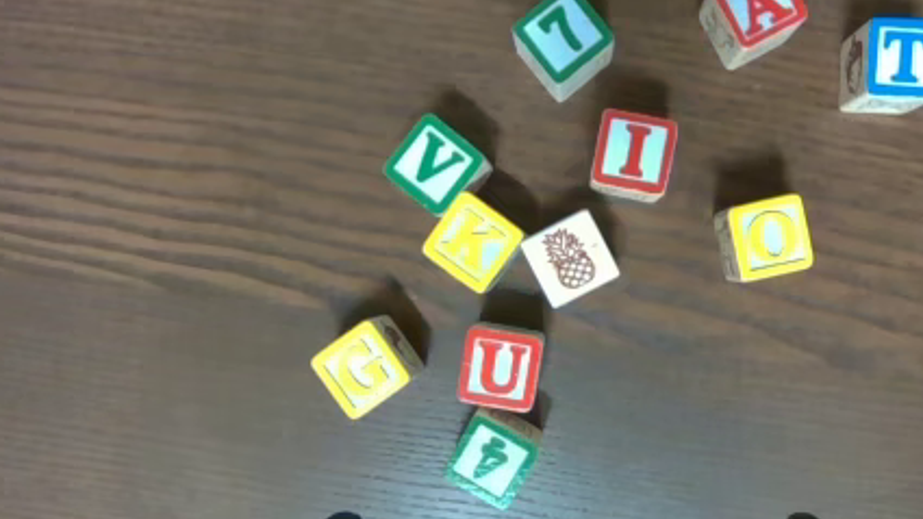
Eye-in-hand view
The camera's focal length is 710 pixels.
- The yellow-faced cube at (761,229) width, in centimetres?
- 3.4cm
- What's the minimum gripper opening that fits around the pineapple-picture cube at (567,252), in centimetres?
- 3.0cm
- Is the yellow cube at (370,361)'s width bigger than 1.9cm?
- Yes
